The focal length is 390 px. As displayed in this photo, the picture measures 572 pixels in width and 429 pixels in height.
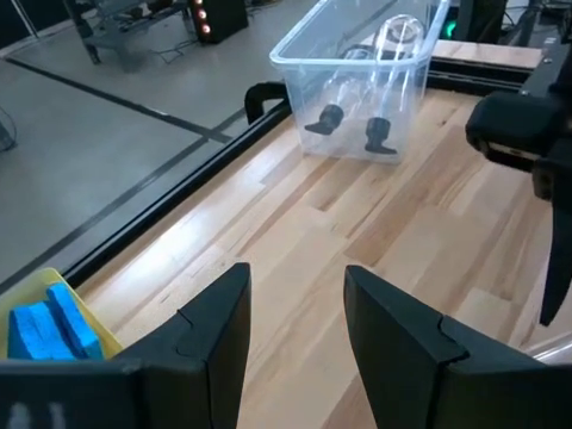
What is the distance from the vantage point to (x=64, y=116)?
111.91 inches

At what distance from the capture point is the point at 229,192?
1.754ft

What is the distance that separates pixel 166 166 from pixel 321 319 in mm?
1948

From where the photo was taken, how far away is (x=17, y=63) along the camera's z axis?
3.98m

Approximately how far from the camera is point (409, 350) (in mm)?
70

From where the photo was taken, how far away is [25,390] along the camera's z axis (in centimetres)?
3.4

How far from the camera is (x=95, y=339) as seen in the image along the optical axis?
0.31 m

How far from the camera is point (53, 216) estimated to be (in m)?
1.98

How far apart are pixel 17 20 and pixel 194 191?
5.02m

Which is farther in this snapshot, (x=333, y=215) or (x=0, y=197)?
(x=0, y=197)

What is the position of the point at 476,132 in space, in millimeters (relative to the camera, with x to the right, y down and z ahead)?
(100, -43, 208)

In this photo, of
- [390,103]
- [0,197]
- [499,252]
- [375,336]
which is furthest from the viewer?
[0,197]

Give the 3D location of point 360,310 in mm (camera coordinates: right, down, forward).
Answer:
(18, 23, 93)

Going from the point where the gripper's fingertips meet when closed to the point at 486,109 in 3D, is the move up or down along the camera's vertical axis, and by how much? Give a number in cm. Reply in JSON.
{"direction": "up", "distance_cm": 7.5}

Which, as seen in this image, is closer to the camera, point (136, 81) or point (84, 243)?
point (84, 243)

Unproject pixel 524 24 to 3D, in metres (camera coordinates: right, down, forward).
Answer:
(1.321, -1.053, 2.187)

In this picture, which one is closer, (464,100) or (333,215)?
(333,215)

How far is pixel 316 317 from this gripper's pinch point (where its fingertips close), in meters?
0.28

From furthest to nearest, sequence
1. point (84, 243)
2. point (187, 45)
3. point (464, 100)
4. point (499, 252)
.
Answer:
point (187, 45) > point (84, 243) > point (464, 100) > point (499, 252)

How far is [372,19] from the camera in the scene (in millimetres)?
623

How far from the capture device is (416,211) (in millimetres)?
457

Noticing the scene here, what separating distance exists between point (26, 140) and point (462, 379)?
326.1 cm

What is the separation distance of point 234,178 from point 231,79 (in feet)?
8.26

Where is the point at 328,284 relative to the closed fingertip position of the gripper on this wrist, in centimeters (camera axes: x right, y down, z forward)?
(3.8, 5.2, 29.3)

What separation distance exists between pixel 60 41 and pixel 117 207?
3510 millimetres

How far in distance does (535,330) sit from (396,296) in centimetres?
32.5

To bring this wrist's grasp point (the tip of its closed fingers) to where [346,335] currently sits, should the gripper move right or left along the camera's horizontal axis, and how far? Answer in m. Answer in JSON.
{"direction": "right", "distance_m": 0.050}
